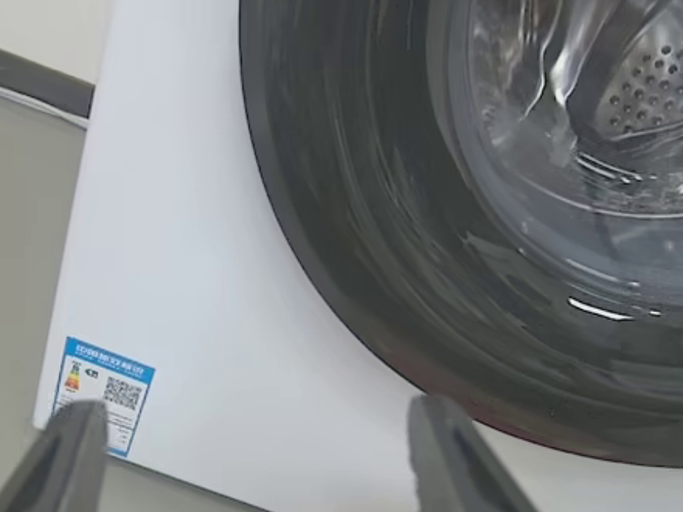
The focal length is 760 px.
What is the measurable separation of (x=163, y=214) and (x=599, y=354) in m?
0.28

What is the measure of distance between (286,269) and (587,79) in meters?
0.20

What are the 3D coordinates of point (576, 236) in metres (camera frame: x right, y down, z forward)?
(0.137, -0.011, 0.463)

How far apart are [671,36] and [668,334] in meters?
0.17

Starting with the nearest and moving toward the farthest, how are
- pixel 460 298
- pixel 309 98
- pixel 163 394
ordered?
pixel 309 98 < pixel 460 298 < pixel 163 394

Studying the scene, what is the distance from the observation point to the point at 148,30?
404 millimetres

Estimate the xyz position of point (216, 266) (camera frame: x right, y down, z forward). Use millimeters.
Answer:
(-82, 7, 486)

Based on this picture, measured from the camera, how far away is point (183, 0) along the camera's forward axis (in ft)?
1.29

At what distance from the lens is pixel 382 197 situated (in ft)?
1.41

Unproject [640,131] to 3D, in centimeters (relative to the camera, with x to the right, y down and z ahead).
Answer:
(16.5, -6.9, 44.3)

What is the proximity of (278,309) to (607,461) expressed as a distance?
25.6cm

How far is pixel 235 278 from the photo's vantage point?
0.49 m

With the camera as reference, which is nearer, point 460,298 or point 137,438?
point 460,298

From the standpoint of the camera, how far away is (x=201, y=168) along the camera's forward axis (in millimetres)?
446

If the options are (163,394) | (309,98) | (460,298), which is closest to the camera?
(309,98)

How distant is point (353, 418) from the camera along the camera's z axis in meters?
0.55

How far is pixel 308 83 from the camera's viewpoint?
1.275 ft

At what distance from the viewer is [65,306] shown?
524mm

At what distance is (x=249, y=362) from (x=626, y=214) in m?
0.26

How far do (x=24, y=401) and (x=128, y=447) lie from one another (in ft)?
0.38

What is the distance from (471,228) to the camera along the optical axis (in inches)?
17.66

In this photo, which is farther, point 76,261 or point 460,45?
point 76,261

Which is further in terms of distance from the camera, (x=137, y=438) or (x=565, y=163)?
(x=137, y=438)
